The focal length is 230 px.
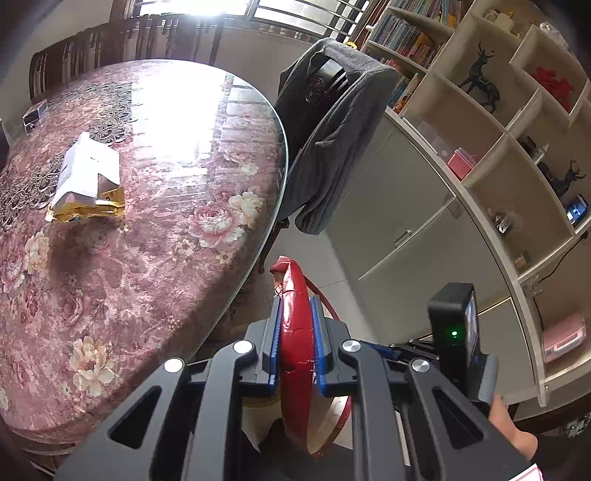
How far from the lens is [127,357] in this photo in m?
0.150

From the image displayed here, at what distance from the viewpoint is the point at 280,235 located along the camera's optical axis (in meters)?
1.272

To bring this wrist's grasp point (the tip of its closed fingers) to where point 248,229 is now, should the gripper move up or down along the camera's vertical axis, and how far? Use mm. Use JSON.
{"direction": "up", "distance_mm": 57}

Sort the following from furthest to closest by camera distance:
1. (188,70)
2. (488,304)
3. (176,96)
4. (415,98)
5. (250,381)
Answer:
1. (415,98)
2. (488,304)
3. (188,70)
4. (176,96)
5. (250,381)

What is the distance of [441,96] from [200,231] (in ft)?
3.789

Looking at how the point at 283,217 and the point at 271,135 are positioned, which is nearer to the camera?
the point at 271,135

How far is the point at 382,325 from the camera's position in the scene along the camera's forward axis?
105.8cm

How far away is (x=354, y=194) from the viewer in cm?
110.3

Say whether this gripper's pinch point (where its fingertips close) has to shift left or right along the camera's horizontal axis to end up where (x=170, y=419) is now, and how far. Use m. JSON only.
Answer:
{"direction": "left", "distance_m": 0.035}

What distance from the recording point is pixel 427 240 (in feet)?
2.556

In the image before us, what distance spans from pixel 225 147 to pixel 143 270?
244 mm

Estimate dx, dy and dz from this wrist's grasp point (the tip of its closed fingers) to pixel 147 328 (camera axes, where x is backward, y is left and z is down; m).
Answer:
(-0.043, 0.143, 0.043)

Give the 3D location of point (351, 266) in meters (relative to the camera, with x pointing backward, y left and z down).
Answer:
(-1.218, -0.299, 0.104)

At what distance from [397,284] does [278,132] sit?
82.6cm

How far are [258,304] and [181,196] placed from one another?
0.817 m

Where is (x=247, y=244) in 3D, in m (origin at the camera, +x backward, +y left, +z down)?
(-0.265, 0.059, -0.004)

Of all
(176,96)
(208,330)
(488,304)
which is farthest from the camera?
(488,304)

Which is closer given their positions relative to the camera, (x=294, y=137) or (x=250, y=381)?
(x=250, y=381)

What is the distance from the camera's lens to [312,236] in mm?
1341

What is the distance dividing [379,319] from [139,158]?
1.162 meters

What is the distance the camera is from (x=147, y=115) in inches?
12.87

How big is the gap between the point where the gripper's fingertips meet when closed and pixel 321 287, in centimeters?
107.4

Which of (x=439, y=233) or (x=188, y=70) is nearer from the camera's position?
(x=188, y=70)

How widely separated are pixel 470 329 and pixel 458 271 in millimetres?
720

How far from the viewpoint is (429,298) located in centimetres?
80.3

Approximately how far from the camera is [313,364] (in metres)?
0.087

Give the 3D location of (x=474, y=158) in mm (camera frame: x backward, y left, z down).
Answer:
(-657, -718, -358)
